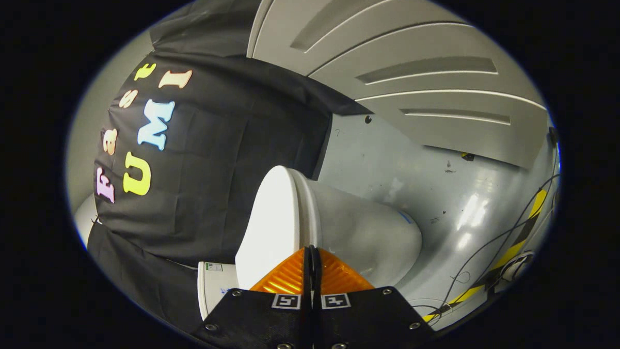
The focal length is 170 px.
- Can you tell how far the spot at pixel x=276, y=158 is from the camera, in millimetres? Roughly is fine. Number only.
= 1050
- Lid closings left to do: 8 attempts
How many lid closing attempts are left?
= 8 attempts
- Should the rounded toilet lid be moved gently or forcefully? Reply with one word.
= Gently
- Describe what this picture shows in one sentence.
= A fisheye view over a gripper with orange fingers shows a toilet on a grey floor, beside a black cloth with colourful letters on it and some grey panels.
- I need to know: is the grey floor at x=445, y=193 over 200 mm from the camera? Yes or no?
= Yes.
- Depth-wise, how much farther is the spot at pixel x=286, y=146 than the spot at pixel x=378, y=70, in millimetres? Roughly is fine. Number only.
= 908
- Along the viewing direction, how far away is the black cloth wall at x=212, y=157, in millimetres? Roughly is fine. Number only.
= 914
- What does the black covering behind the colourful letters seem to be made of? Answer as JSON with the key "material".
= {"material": "cloth"}
